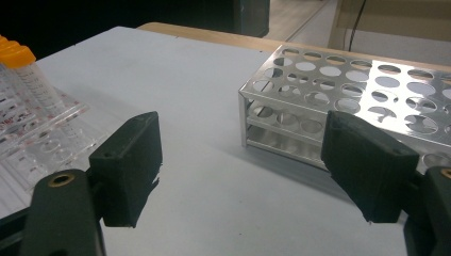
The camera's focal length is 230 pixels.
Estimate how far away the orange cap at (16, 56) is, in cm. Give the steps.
True size ≈ 1.8 cm
Endpoints: (13, 46), (20, 67)
Size in the image = √((20 - 13)² + (67 - 46)²) = 22 px
Distance from the camera = focal length · true size / size in the image = 230 · 1.8 / 22 = 18.8 cm
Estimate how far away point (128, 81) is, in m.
0.377
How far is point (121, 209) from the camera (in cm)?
7.2
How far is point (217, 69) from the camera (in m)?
0.384
